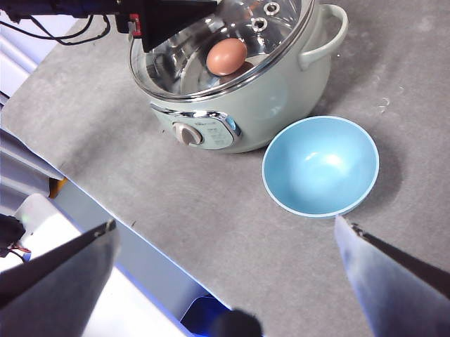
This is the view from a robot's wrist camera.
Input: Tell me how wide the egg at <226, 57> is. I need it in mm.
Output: About 53 mm across.
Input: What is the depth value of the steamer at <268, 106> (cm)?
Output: Its depth is about 35 cm.
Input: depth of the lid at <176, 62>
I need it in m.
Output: Approximately 0.46 m.
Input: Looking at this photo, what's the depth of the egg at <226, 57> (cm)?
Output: Around 42 cm.
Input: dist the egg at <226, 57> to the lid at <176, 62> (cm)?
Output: Best guess: 8 cm.
